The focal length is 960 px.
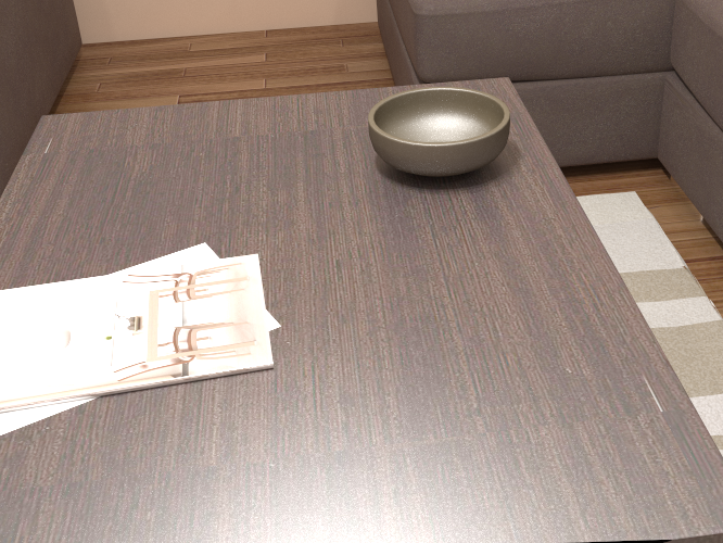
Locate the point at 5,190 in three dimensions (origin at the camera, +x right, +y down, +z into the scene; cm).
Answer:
(-55, -13, 152)

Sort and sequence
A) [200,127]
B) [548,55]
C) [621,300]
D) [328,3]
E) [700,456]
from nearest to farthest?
[700,456]
[621,300]
[200,127]
[548,55]
[328,3]

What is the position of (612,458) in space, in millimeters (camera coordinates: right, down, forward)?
(249, 186, 948)

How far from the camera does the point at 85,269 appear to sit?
1.31m

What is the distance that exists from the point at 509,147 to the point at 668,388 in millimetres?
616

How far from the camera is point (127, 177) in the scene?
1.54 metres

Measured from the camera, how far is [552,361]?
1081 millimetres

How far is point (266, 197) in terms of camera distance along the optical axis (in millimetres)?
1452

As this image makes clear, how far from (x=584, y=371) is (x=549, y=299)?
5.7 inches

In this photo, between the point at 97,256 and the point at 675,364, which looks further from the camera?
the point at 675,364

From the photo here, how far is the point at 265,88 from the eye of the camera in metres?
3.28

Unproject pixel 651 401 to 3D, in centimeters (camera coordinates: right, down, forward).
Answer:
(31, 14, 101)

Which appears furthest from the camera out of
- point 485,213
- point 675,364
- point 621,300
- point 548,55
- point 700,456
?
point 548,55

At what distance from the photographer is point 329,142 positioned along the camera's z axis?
5.24 ft

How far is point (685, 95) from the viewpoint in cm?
231

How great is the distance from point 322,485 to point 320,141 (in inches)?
30.7

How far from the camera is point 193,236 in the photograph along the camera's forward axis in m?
1.37

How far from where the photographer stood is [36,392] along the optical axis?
3.58 ft

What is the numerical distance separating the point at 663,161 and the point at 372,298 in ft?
5.09

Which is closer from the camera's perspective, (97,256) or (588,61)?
(97,256)

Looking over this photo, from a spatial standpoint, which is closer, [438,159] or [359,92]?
[438,159]

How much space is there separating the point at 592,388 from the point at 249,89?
8.04 feet

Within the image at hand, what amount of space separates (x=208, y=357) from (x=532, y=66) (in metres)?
1.53
